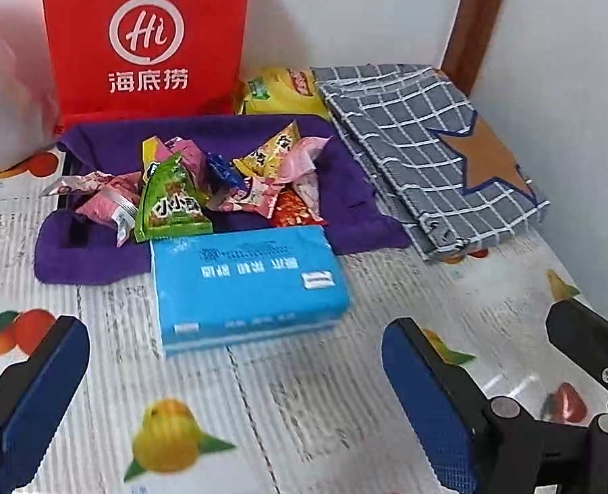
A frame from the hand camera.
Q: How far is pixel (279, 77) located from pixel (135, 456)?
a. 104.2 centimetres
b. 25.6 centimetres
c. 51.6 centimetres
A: c.
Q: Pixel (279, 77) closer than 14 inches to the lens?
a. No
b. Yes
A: a.
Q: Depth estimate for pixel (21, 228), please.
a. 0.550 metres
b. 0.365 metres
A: b.
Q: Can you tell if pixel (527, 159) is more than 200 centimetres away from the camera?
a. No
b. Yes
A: a.
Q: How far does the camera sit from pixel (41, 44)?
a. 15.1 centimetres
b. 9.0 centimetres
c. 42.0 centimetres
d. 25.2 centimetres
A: c.
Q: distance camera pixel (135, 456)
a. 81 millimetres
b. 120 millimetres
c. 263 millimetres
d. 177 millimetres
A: c.
